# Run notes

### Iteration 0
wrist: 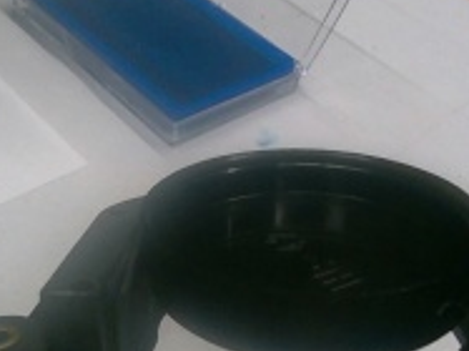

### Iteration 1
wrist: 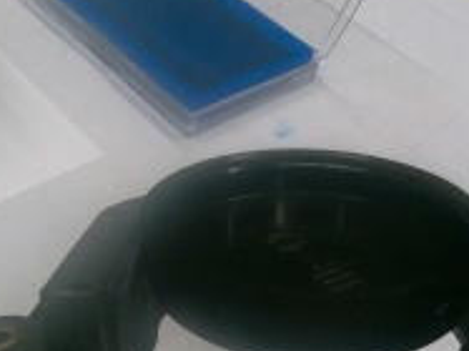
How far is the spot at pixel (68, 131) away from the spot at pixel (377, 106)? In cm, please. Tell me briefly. I get 15.5 cm.
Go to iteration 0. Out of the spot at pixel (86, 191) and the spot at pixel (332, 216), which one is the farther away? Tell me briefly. The farther one is the spot at pixel (86, 191).
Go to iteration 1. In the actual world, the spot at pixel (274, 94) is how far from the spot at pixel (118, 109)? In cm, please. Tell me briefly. The distance is about 7.6 cm.
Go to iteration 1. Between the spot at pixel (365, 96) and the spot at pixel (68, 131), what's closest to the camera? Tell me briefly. The spot at pixel (68, 131) sits closer.
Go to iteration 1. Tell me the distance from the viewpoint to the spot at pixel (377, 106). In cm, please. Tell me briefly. The spot at pixel (377, 106) sits about 28.7 cm away.
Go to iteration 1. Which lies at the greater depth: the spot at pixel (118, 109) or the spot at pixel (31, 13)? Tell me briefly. The spot at pixel (31, 13) is deeper.
